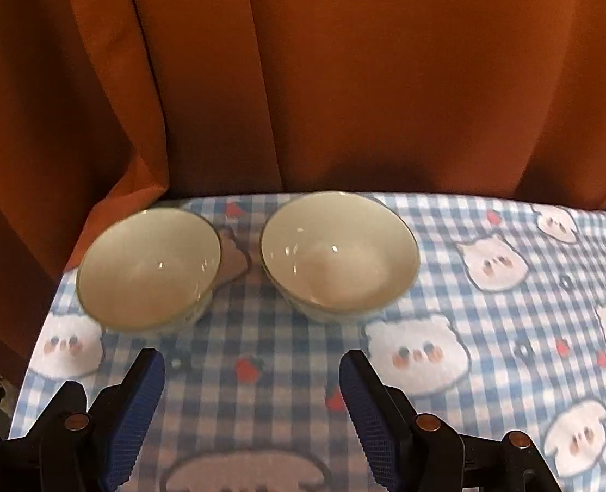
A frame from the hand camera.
| camera-to-spot at (467, 366) distance | 26.5 cm |
| distance camera to the blue-and-white checked cloth at pixel (497, 311) | 30.5 cm |
| 3D distance between the blue-and-white checked cloth at pixel (497, 311) and the spot at (371, 346) | 14.9 cm |
| viewer distance to the spot at (406, 366) | 26.6 cm |
